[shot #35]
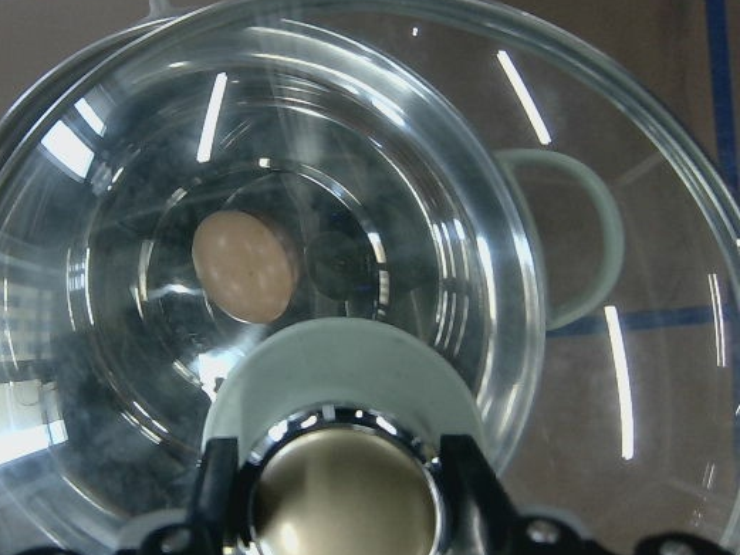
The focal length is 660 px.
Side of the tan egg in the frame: left.
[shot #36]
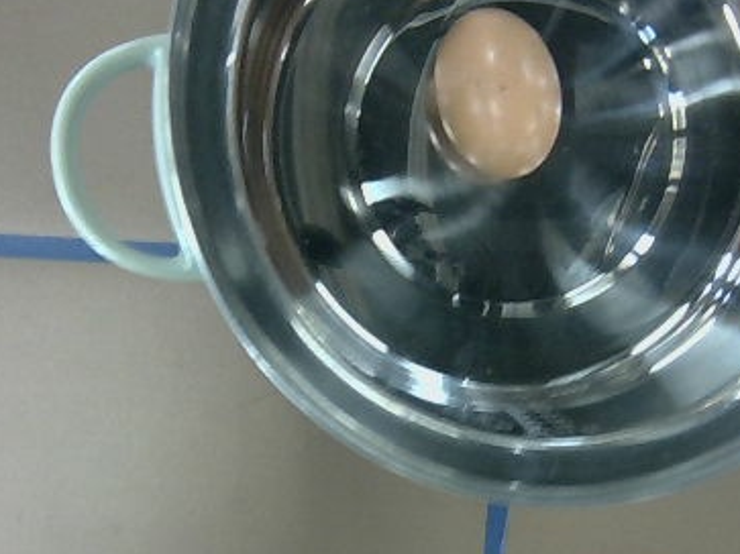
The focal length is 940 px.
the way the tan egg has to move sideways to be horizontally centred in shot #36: left.
